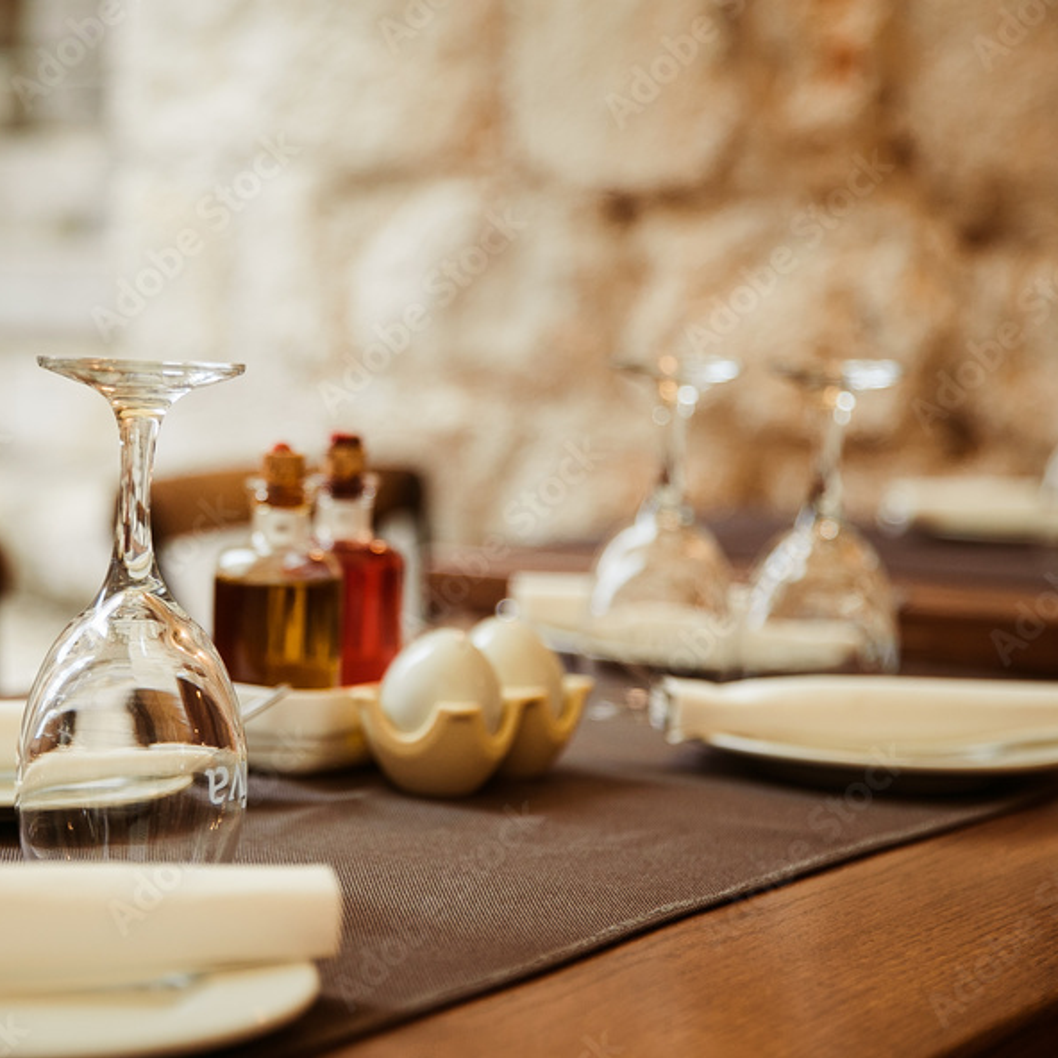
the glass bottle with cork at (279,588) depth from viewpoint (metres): 1.2
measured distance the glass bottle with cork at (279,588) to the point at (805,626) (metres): 0.3
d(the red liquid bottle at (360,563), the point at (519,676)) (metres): 0.1
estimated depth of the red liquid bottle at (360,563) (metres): 1.2
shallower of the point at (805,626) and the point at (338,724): point at (338,724)
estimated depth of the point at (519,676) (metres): 1.2
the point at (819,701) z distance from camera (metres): 1.2
